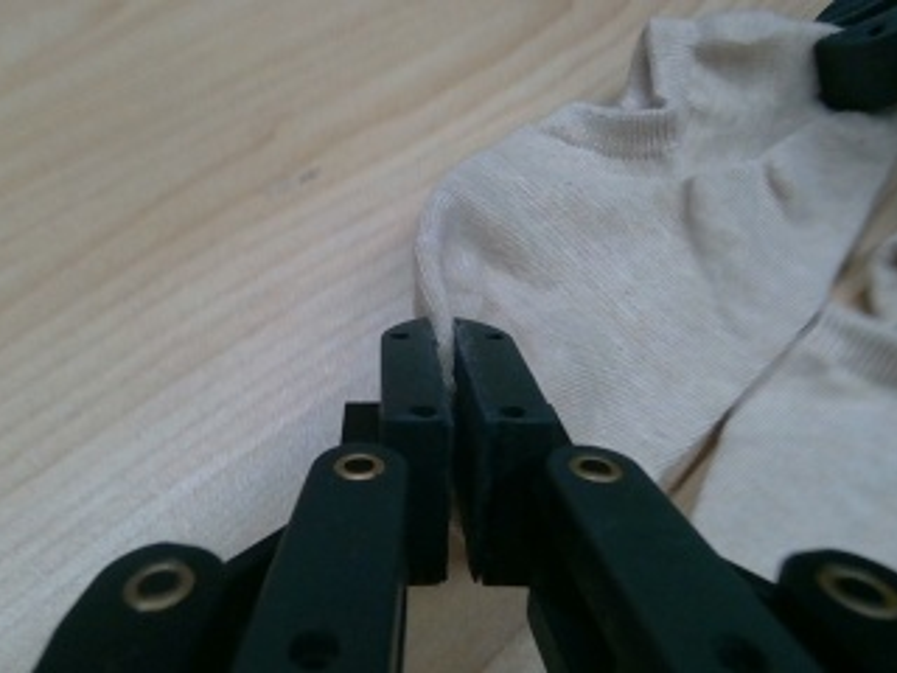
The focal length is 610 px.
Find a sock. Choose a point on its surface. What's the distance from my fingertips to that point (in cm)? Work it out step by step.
Where the fingertips would meet: pixel (433, 377), depth ≈ 11.4 cm
Sock: pixel (640, 234), depth ≈ 15.6 cm
Ahead = object depth - fingertip depth = 15.6 - 11.4 = 4.2 cm
Right of the fingertips ≈ 5.7 cm
Down from the fingertips ≈ -3.4 cm
Total distance = √(ahead² + right² + down²) = √(4.2² + 5.7² + (-3.4)²) = 7.9 cm
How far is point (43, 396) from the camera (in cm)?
13.3
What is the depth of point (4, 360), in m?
0.14
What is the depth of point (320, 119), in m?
0.18
